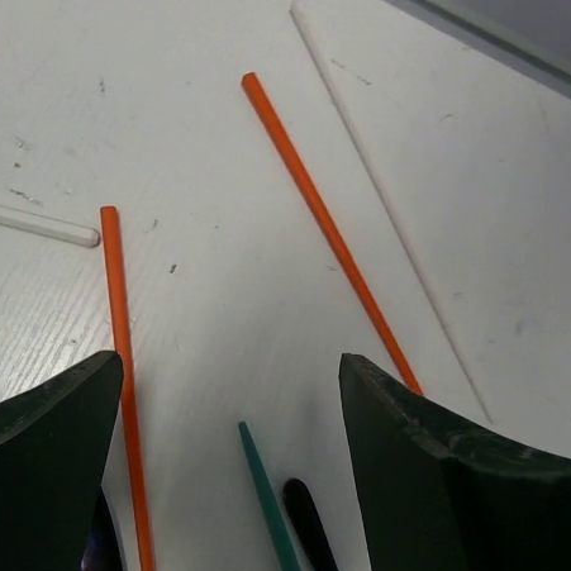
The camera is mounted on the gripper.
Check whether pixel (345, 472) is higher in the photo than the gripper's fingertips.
No.
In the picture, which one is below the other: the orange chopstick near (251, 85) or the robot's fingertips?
The robot's fingertips appear below the orange chopstick near (251, 85) in the picture.
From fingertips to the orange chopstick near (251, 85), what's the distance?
15.3 cm, roughly.
